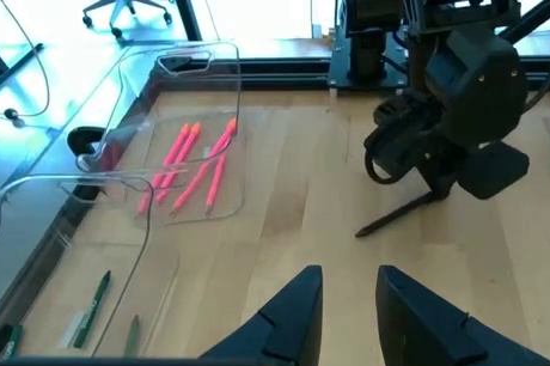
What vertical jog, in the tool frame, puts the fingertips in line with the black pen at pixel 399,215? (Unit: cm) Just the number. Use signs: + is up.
-10
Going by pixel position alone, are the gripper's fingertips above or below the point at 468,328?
above
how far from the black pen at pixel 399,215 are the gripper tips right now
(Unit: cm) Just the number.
37
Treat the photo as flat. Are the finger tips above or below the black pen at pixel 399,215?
below
